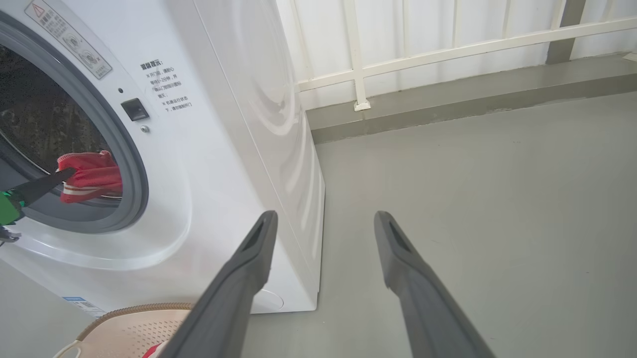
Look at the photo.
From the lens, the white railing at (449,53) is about 85.7 centimeters away.
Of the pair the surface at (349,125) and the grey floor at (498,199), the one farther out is the surface at (349,125).
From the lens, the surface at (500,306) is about 40.1 centimeters away.
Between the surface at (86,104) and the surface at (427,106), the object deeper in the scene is the surface at (427,106).
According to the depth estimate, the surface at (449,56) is 86.2 centimeters from the camera.
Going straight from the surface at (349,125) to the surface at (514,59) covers 71.7 centimeters.
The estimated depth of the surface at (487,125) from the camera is 86.3 centimeters.
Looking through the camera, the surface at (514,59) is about 94.0 centimeters away.
